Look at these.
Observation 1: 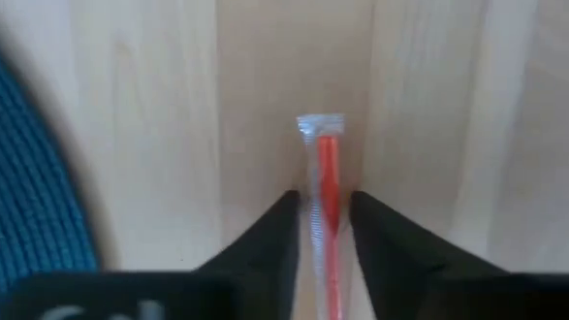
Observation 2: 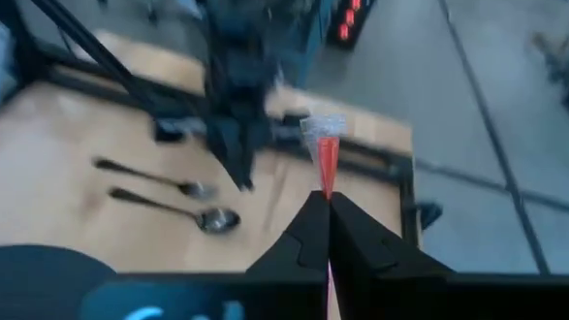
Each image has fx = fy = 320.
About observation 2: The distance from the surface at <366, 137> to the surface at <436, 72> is 2.583 m.
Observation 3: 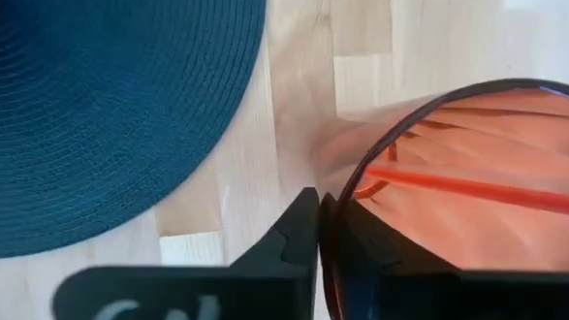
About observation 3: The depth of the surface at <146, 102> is 0.230 m.
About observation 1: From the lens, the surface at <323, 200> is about 0.111 m away.
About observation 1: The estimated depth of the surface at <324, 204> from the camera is 0.111 m.
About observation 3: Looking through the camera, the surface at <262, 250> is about 0.063 m away.
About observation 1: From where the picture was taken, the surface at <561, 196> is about 0.120 m away.
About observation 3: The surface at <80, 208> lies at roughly 0.229 m from the camera.
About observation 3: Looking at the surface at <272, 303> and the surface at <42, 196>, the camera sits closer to the surface at <272, 303>.
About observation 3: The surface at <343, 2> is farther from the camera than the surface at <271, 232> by 0.177 m.
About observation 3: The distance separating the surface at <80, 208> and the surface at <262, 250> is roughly 0.219 m.
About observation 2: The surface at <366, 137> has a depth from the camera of 0.871 m.
